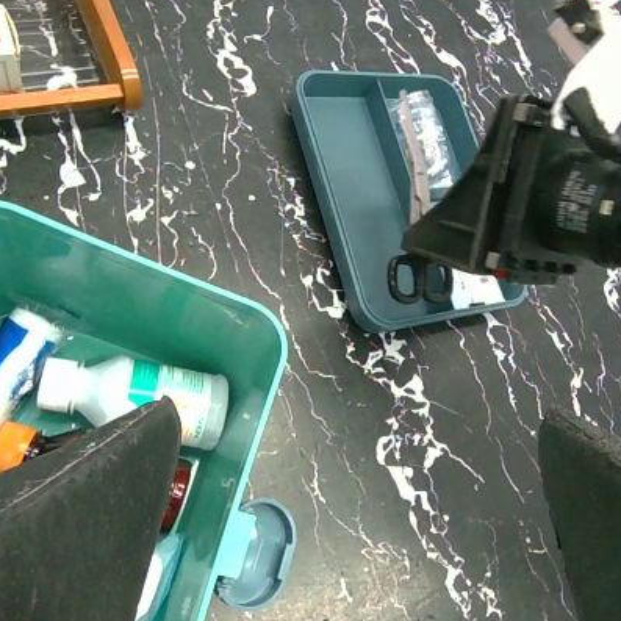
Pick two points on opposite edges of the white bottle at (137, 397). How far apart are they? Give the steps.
Real span: about 9.9 cm
Opposite edges: (42, 378), (226, 415)
Apparent span = sqrt((226 - 42)^2 + (415 - 378)^2) = 188 px
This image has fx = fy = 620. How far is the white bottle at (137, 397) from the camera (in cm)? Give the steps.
Depth = focal length * real span / apparent span = 620 * 9.9 / 188 = 32.6 cm
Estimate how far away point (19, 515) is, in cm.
8.2
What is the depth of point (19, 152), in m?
0.391
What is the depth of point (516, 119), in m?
0.322
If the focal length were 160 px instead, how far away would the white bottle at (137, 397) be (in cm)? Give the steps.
Depth = focal length * real span / apparent span = 160 * 9.9 / 188 = 8.4 cm
